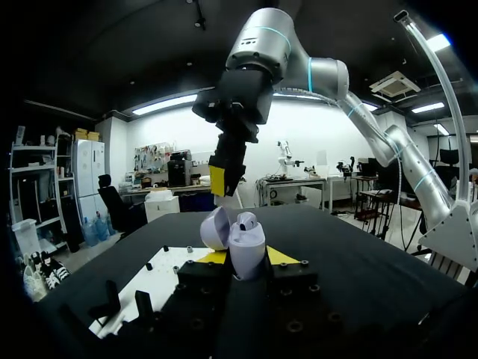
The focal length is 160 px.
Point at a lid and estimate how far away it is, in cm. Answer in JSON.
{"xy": [215, 228], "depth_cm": 10.4}
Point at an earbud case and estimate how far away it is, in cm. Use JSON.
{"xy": [246, 253], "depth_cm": 9.8}
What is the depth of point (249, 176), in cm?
308.6
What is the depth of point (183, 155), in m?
2.64
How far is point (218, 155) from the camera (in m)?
0.18
